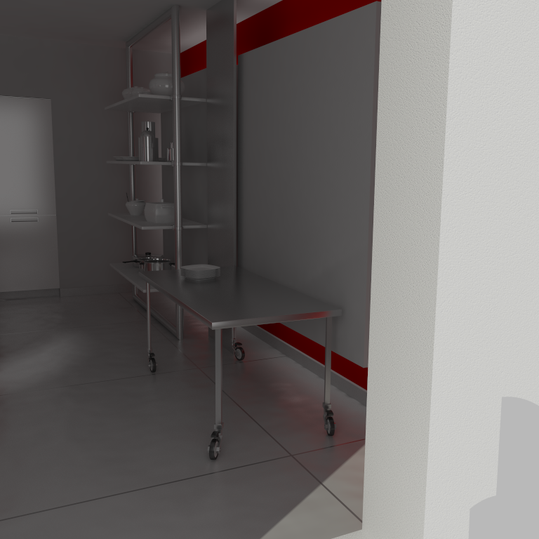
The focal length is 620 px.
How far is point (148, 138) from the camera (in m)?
5.205
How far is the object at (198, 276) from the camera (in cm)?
409.3
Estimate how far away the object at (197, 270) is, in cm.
408.8
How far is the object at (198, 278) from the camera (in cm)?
409.5
